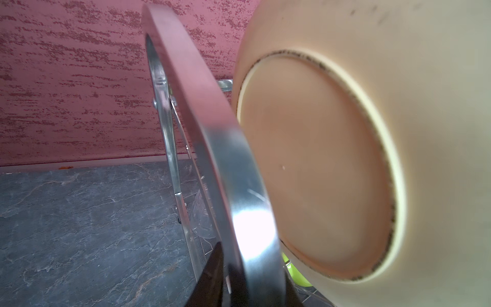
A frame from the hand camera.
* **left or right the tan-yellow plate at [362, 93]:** right
